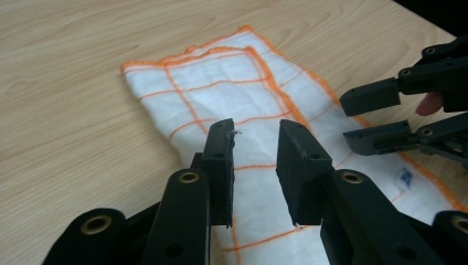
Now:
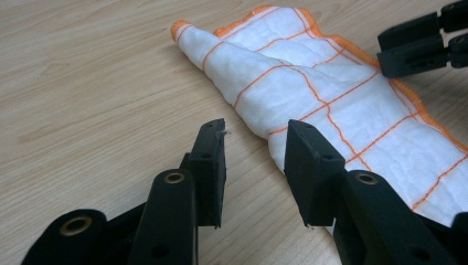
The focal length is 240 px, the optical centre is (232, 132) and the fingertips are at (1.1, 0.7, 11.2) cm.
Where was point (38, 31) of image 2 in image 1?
[2, 46]
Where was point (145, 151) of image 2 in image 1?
[112, 174]
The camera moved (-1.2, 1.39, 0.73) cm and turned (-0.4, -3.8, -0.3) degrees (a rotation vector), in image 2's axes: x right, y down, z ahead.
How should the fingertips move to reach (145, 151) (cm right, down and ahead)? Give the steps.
In image 1: (112, 174)
Lens distortion: small
Without the rotation = (112, 174) rotated by (0.4, 3.8, 0.3) degrees = (131, 170)
Disparity in y = 170 - 151 = 19 px
Pixels from centre = 170 - 132 = 38 px
Depth = (focal length * move down - pixels from centre * move ahead) / disparity = (240 * 1.39 - 38 * 0.73) / 19 = (333.6 - 27.74) / 19 = 305.86 / 19 = 16.1 cm
Right of the camera = (x - centre x) * depth / focal length = (145 - 232) * 16.1 / 240 = -5.8 cm
Down from the camera = (y - centre y) * depth / focal length = (151 - 132) * 16.1 / 240 = 1.3 cm
Offset = (right, down, depth) - fingertips = (-5.8, 1.3, 16.1) - (1.1, 0.7, 11.2) = (-6.9, 0.6, 4.9) cm
Between the fingers? no
